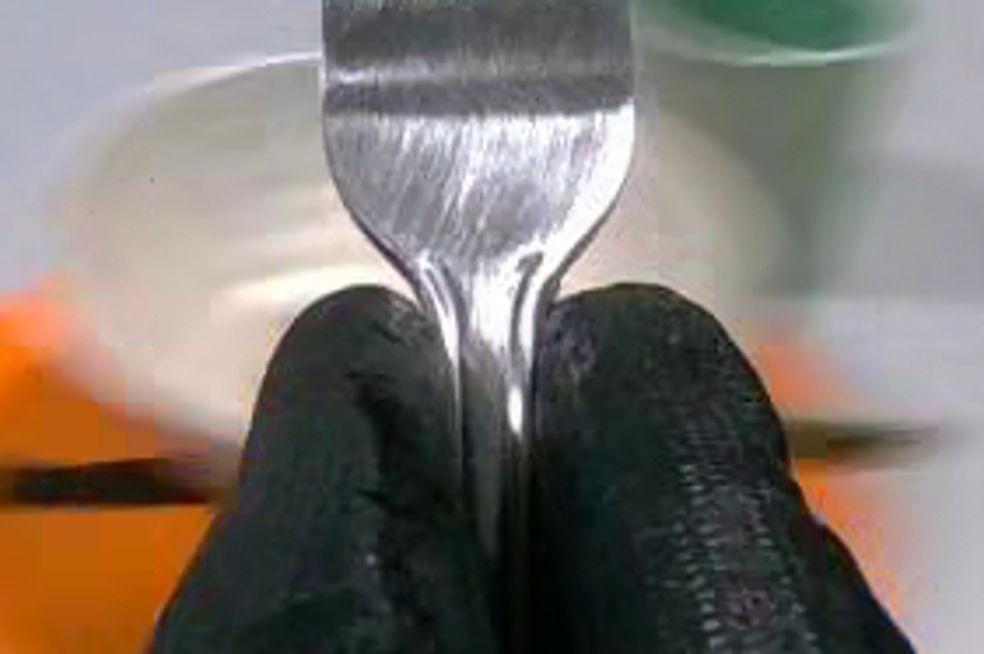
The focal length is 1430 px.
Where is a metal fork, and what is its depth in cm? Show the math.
Location: (474, 57)
Edge pixels: (323, 73), (632, 73)
Size in the image = 632 − 323 = 309 px
Actual size ≈ 2.5 cm
Depth = focal length × actual size ÷ size in the image = 1430 × 2.5 ÷ 309 = 11.6 cm
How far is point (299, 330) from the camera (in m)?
0.096
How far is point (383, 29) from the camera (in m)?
0.120
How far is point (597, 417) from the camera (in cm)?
8.0
